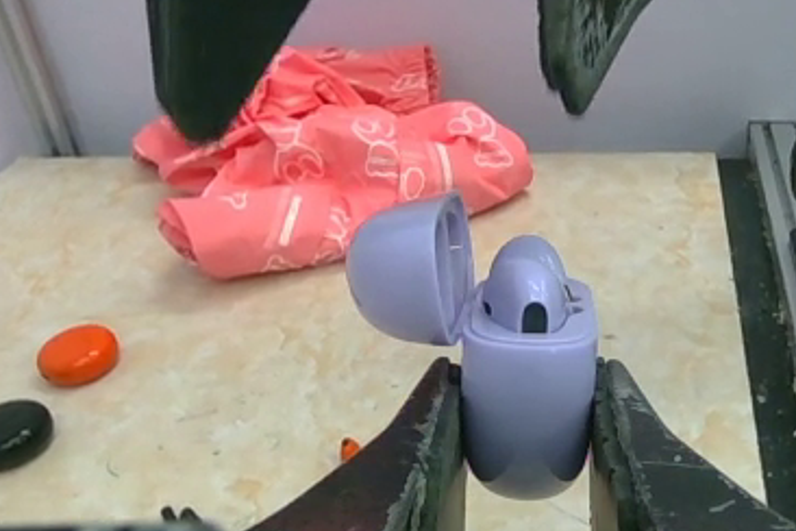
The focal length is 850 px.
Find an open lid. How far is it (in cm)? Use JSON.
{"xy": [412, 268], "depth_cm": 12.0}
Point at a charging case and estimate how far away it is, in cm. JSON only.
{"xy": [527, 381], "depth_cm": 11.8}
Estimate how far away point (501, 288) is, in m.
0.125
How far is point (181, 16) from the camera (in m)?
0.149
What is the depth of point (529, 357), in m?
0.117
